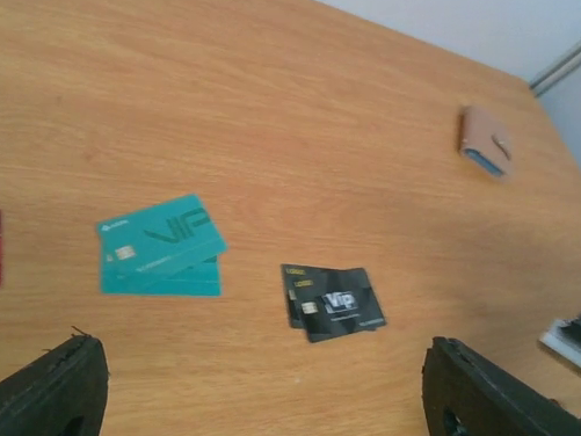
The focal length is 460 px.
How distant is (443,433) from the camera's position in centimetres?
8.8

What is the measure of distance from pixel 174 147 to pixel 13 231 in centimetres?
14.2

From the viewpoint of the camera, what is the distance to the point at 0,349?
24.2 cm

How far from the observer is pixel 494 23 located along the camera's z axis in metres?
0.755

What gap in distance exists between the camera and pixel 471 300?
474 mm

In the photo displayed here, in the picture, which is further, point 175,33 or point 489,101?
point 489,101

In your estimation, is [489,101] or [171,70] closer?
[171,70]

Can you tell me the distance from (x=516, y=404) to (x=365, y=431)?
11.80 inches

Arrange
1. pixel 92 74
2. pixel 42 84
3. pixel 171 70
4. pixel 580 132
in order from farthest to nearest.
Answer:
pixel 580 132 → pixel 171 70 → pixel 92 74 → pixel 42 84

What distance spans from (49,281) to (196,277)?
0.319ft

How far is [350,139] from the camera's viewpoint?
50.5 centimetres

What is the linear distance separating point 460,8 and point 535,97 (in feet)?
0.894

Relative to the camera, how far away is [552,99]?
89.3 centimetres

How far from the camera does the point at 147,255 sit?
31.4 cm

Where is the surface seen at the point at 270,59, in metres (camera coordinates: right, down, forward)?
(-0.022, -0.178, 0.504)

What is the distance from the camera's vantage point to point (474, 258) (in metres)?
0.515

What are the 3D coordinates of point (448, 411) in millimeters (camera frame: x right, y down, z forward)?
(29, 35, 86)

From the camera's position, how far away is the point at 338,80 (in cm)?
55.3

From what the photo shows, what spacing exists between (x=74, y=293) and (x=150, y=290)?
0.158ft

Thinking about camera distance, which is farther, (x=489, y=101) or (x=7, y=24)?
(x=489, y=101)

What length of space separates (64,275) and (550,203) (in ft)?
2.154

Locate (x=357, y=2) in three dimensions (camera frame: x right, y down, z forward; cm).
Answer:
(9.8, -31.4, 65.5)

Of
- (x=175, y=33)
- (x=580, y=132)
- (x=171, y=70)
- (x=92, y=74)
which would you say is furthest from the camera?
(x=580, y=132)
